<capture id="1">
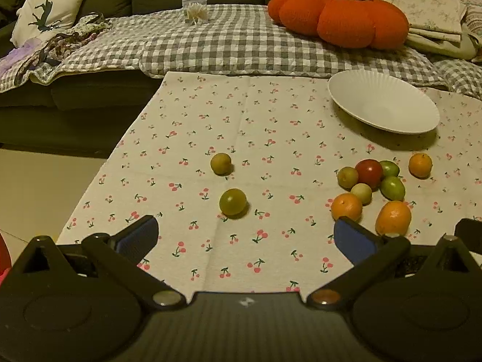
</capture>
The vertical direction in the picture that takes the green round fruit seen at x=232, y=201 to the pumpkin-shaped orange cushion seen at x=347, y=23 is up.
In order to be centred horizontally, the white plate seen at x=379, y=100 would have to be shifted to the left.
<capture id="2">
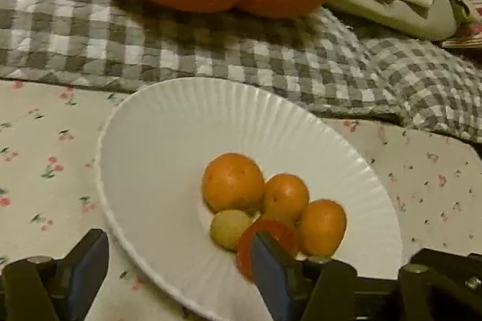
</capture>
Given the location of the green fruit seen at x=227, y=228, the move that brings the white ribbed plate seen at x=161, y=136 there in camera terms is 4.2 cm right, 5.6 cm down and 3.8 cm back.
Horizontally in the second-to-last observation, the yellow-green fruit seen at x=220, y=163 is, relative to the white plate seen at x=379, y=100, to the left.
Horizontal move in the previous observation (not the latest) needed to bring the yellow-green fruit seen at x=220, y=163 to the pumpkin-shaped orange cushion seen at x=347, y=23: right.
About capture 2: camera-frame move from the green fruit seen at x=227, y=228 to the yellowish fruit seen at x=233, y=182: 0.5 cm right, 2.7 cm up and 1.4 cm forward
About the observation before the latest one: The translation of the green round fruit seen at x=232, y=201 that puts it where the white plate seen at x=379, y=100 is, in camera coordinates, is 27.6 cm right, 15.8 cm up and 18.4 cm forward.
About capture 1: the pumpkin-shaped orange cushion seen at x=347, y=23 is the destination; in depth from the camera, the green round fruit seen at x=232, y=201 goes farther
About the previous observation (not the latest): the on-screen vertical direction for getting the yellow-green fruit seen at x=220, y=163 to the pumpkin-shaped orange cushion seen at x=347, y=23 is up
